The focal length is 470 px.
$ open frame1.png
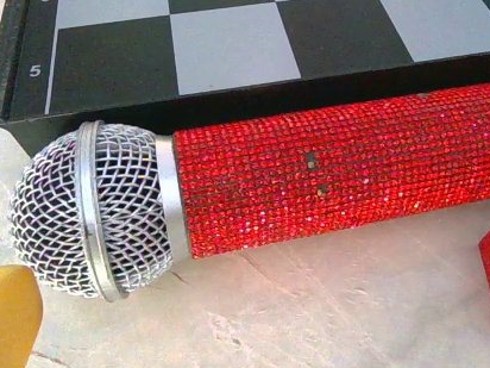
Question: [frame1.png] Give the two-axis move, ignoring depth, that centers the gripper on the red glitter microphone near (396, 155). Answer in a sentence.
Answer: The in-plane displacement between the gripper axis and the red glitter microphone near (396, 155) amounts to 36 millimeters to the right and 2 millimeters up.

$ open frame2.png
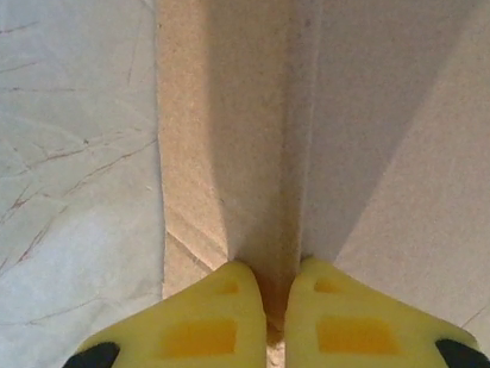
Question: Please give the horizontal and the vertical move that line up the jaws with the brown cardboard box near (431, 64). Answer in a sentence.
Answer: The sideways and vertical offset from the gripper's axis to the brown cardboard box near (431, 64) is 34 millimeters to the right and 38 millimeters up.

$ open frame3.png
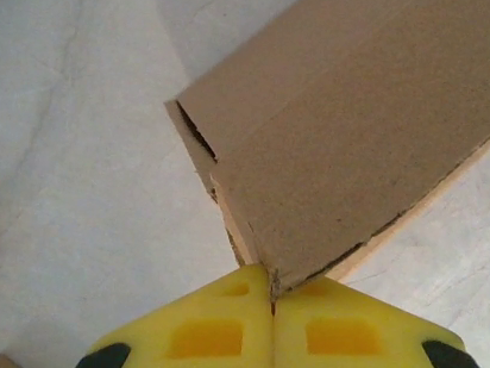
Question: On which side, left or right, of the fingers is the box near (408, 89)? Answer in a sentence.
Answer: To grasp the box near (408, 89), the jaws have to slide right.

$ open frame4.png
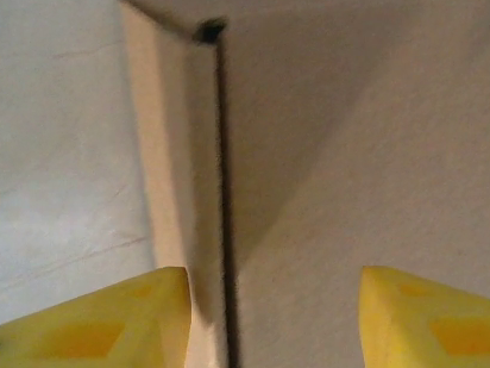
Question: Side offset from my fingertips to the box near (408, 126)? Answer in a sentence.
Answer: The arm's lateral step to align the jaws with the box near (408, 126) is 32 millimeters to the right.

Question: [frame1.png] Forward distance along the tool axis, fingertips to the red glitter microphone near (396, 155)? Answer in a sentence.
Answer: The approach depth from the fingertips to the red glitter microphone near (396, 155) is about 49 millimeters.

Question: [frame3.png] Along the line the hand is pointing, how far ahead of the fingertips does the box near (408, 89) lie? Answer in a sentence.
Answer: The gripper's remaining advance to be level with the box near (408, 89) is 14 millimeters.

